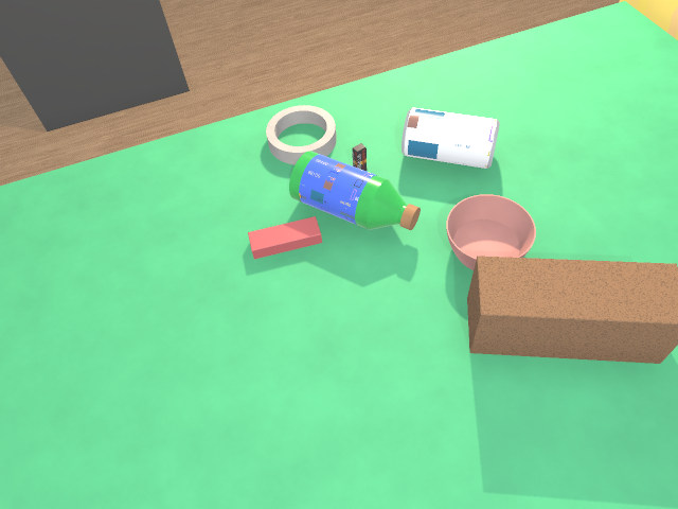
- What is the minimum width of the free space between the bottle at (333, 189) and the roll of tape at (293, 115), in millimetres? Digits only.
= 29
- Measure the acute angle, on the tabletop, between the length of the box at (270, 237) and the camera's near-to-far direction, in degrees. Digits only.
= 80
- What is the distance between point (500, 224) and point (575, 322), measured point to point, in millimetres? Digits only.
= 196
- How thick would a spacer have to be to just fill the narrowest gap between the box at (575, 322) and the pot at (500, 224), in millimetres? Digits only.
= 22
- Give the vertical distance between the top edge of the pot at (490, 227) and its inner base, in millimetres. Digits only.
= 34
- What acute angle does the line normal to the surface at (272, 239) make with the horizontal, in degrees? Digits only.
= 89
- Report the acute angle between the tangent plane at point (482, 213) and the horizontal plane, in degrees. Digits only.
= 67
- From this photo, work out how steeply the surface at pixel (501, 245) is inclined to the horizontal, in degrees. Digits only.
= 0
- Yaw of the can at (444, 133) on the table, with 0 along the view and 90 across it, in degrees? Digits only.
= 69
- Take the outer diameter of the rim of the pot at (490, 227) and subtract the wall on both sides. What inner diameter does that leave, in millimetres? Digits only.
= 100
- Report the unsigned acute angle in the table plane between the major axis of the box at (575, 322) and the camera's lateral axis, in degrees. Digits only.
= 5
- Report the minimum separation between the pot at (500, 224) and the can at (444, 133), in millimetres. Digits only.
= 68
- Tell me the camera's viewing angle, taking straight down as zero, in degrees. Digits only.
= 36
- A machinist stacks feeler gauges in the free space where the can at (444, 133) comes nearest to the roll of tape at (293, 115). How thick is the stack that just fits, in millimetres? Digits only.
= 100
